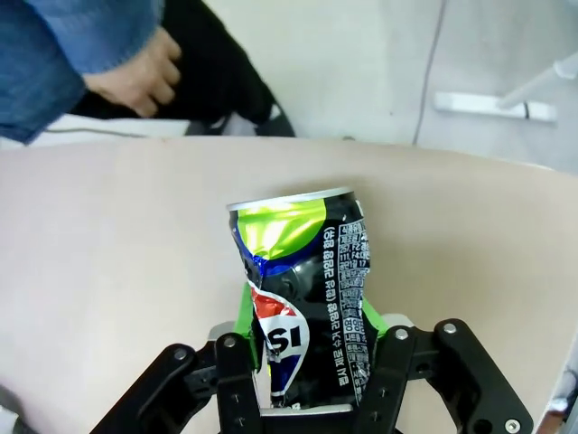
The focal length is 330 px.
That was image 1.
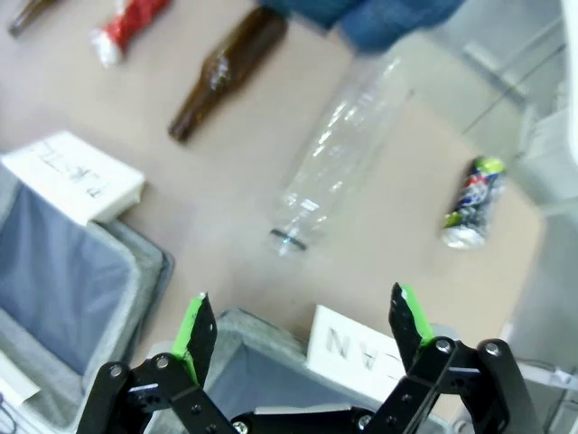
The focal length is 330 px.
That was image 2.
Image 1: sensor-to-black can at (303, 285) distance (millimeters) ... 121
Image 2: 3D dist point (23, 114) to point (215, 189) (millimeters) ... 317
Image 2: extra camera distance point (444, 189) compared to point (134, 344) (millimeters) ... 81
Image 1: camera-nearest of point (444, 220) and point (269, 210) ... point (269, 210)
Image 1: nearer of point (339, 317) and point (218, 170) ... point (339, 317)
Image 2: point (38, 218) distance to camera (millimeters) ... 323
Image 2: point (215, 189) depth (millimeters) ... 360
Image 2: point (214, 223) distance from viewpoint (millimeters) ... 356
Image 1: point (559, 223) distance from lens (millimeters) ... 143
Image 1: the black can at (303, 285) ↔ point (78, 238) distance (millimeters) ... 186
